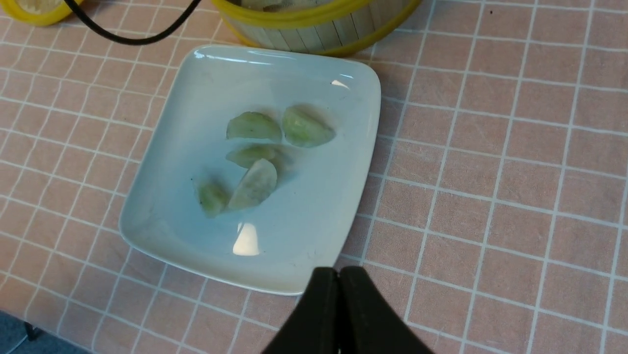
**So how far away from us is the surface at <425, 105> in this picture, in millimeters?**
Close to 423 mm.

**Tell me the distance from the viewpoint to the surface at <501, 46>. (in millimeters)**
Its depth is about 419 mm.

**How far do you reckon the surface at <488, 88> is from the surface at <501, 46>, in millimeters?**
45 mm

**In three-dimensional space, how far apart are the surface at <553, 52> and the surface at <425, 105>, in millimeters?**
About 121 mm.

